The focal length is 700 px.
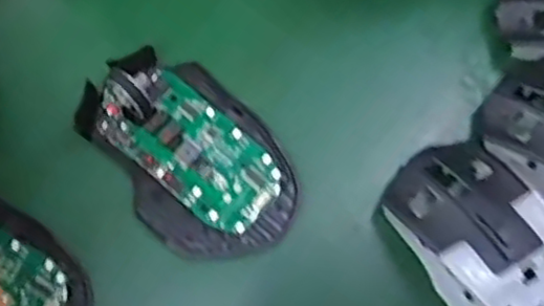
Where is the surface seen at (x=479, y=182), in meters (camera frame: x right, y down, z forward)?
(0.090, 0.013, 0.321)

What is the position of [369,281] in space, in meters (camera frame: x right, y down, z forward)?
(0.056, 0.075, 0.421)

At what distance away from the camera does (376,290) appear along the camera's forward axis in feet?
1.37

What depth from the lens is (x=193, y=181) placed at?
32.8 centimetres

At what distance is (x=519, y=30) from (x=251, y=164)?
0.15 m

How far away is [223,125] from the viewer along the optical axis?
0.34m

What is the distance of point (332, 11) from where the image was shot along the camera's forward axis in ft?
1.46

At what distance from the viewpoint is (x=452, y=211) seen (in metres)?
0.31

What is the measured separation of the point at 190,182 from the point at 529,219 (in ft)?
0.48

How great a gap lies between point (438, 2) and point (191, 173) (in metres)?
0.20

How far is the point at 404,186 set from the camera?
1.061 ft

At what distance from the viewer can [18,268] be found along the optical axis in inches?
12.24

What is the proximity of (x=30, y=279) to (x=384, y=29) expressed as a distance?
26.0 cm

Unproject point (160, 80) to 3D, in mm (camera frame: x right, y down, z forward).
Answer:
(-55, -36, 345)

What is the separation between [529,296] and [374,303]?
12.3 centimetres

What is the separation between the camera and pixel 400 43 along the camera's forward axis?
44.5cm

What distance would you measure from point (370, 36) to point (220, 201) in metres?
0.18

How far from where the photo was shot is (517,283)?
300 millimetres
